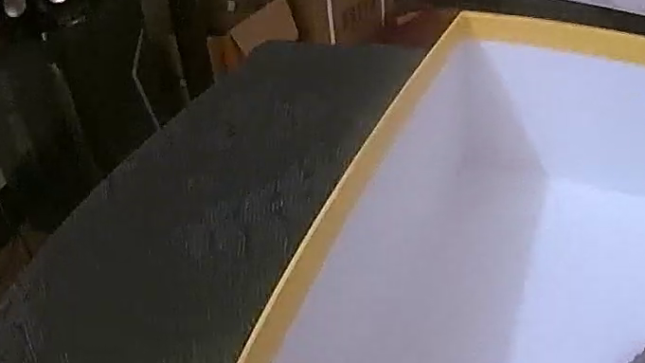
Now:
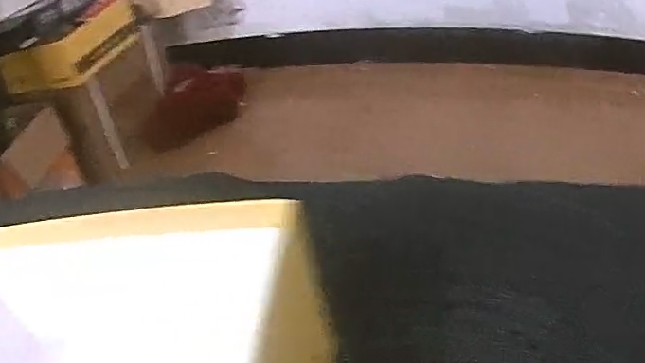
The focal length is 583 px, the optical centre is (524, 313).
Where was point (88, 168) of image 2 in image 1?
hidden
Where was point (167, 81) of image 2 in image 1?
[389, 10]
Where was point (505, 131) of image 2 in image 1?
out of view
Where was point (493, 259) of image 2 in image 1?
out of view
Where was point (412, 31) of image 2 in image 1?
[639, 19]
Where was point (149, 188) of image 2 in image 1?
hidden
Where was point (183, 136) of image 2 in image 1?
hidden
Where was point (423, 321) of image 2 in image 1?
out of view
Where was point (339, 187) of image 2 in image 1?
out of view
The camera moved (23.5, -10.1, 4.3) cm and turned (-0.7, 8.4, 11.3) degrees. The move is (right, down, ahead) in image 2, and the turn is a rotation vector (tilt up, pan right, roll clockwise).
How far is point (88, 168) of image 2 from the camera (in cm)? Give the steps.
In image 1: hidden, so can't triangulate
Estimated depth ≈ 101.4 cm
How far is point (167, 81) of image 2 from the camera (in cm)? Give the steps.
In image 1: (389, 10)
Lens distortion: too large to triangulate
Estimated depth ≈ 121.0 cm
